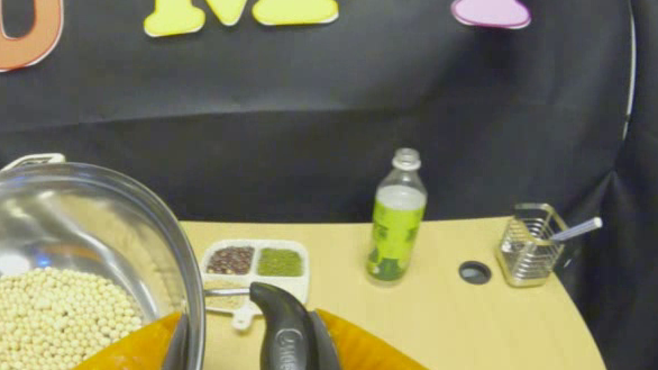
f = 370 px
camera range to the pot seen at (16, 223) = 19.0 cm
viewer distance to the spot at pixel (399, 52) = 63.5 cm
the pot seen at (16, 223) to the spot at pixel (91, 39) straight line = 54.5 cm
